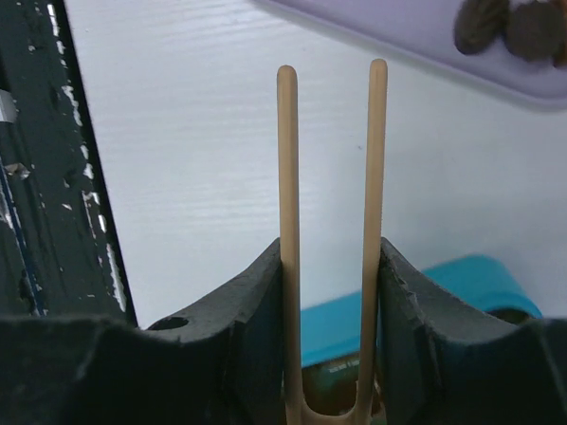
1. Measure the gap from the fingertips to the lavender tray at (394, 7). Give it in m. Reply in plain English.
About 0.14 m.
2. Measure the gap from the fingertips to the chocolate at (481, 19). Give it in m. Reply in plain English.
About 0.14 m.
